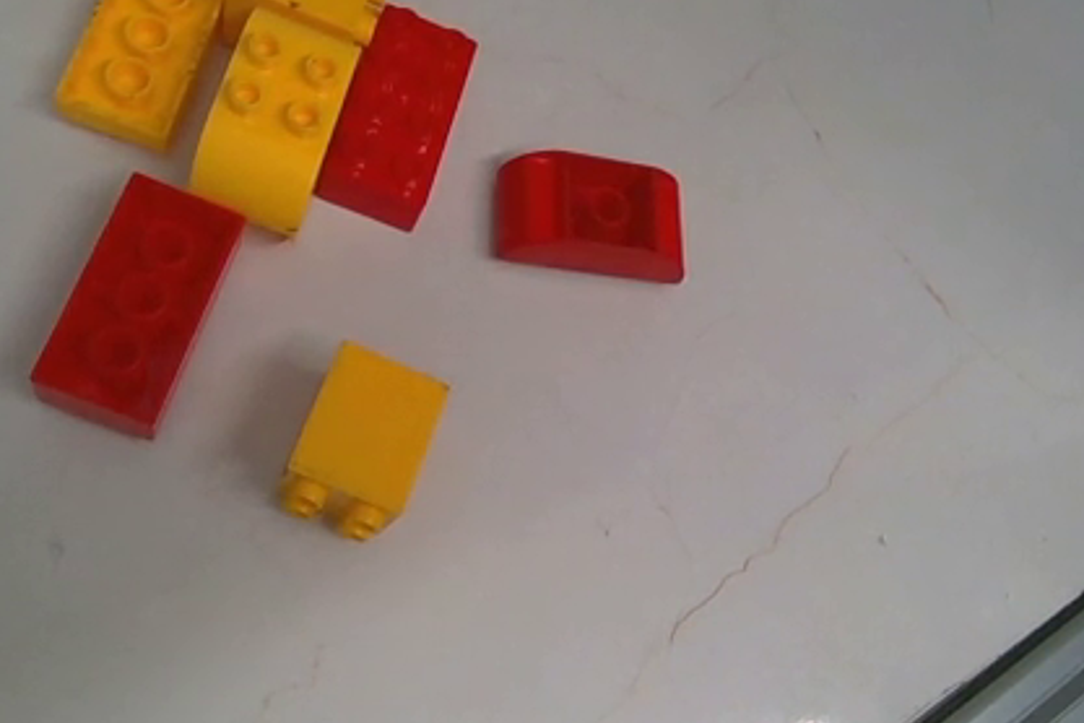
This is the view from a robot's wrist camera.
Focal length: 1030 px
Measure the width of the red lego @ 113,360 from the image. Measure in metres. Reply in plain English. The true width of the red lego @ 113,360 is 0.03 meters.
what length is the red lego @ 113,360
Measure in metres. Reply in plain English. The overall length of the red lego @ 113,360 works out to 0.06 meters.
Let me check the distance from the red lego @ 113,360 to the yellow brick @ 136,61. Measure in metres. Reply in plain English. The yellow brick @ 136,61 lies at a distance from the red lego @ 113,360 of about 0.09 meters.
